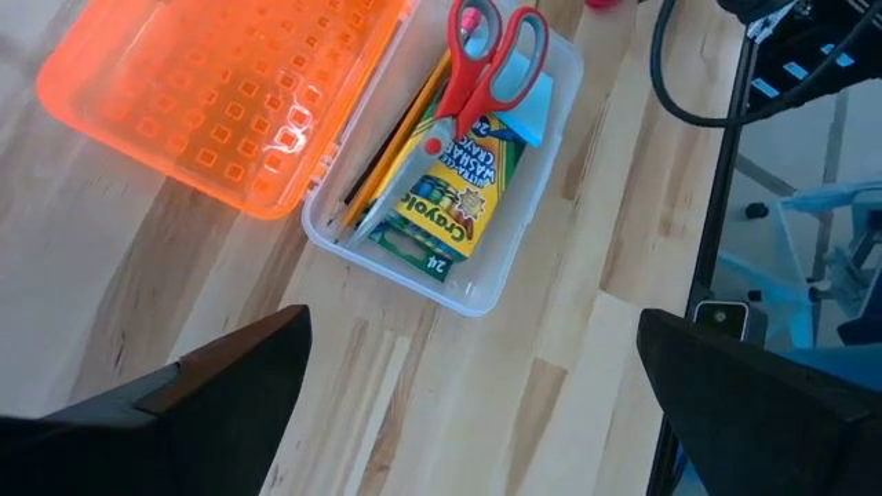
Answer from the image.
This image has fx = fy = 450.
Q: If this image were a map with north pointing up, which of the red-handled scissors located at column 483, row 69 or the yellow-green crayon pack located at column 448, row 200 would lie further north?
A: the red-handled scissors
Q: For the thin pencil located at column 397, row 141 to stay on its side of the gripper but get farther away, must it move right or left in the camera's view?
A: left
